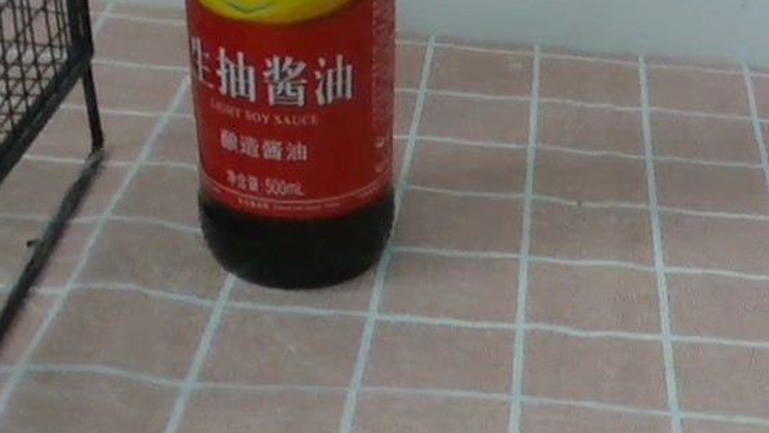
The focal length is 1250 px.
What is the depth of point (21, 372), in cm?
37.7
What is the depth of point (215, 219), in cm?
40.7
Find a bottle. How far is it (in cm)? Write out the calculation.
Pixel: (285, 28)
Opposite edges: (187, 20), (394, 20)
Apparent span = 394 − 187 = 207 px
True span ≈ 5.9 cm
Distance from the camera = focal length × true span / apparent span = 1250 × 5.9 / 207 = 35.6 cm
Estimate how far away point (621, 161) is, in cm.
51.8
